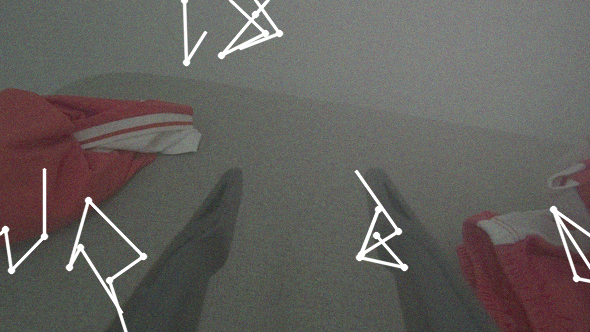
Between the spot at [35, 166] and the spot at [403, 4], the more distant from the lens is the spot at [403, 4].
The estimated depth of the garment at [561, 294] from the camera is 19.5cm.
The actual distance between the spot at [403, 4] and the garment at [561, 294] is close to 48.8cm.
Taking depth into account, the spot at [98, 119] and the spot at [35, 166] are 6.9cm apart.
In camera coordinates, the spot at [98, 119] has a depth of 24.6cm.
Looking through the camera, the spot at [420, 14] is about 52.5cm away.
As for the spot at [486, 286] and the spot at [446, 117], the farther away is the spot at [446, 117].
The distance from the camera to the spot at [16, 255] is 20.2cm.
